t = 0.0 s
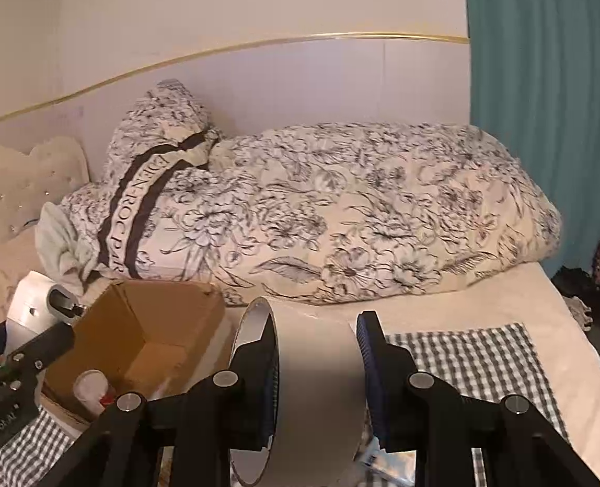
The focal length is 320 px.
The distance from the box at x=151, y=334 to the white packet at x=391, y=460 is 469 mm.
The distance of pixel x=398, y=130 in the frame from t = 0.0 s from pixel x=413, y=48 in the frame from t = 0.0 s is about 464 mm.
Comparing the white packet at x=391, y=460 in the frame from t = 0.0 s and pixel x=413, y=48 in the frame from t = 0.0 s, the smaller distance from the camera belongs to the white packet at x=391, y=460 in the frame from t = 0.0 s.
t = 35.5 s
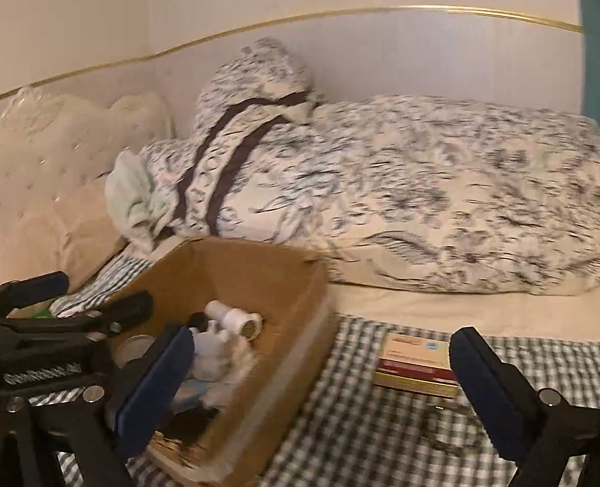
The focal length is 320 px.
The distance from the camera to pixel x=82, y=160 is 1196 mm.
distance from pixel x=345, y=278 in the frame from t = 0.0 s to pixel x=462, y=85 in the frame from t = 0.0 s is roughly 933 mm
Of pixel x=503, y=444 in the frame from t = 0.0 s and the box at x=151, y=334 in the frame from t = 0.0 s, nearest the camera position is pixel x=503, y=444 in the frame from t = 0.0 s.
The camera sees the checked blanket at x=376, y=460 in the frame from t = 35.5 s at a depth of 286 mm.
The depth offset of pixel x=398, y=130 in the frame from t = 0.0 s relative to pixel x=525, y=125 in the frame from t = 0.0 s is -212 mm.
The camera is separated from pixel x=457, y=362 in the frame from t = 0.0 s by 437 mm.
